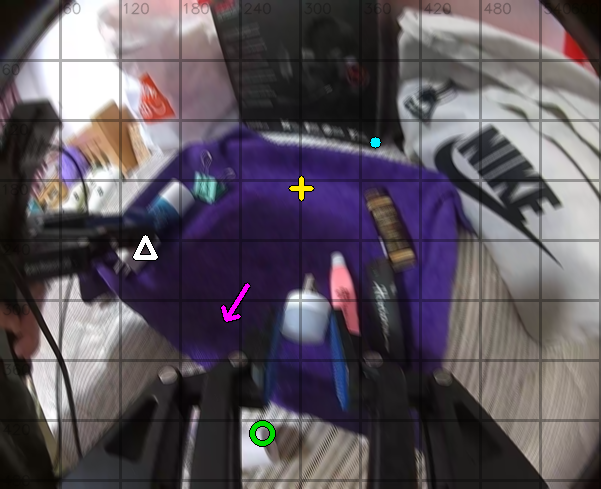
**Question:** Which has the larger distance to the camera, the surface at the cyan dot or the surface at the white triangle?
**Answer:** the surface at the cyan dot

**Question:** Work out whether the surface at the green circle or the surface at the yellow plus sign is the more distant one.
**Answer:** the surface at the yellow plus sign

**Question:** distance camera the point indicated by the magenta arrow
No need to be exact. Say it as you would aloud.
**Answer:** seventeen centimetres

